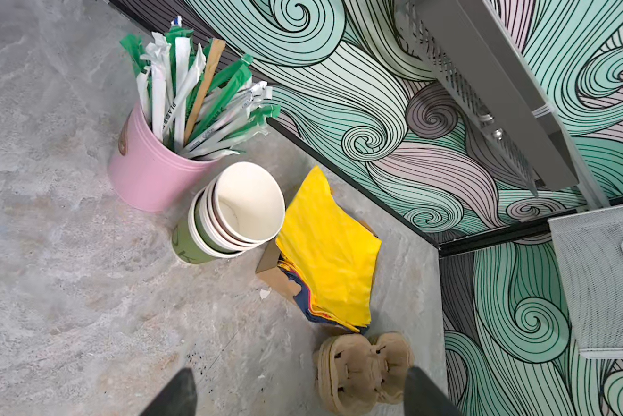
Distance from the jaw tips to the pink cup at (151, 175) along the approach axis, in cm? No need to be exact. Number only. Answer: 27
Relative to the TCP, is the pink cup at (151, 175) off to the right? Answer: nope
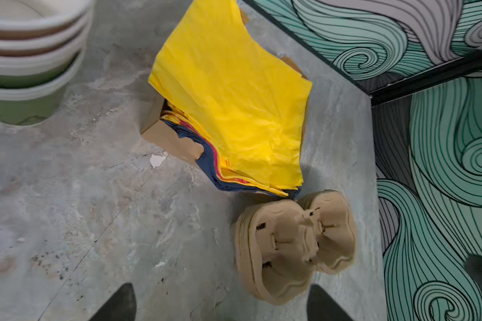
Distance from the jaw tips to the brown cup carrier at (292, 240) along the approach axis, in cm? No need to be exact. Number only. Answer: 19
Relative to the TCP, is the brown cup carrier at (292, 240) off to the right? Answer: yep
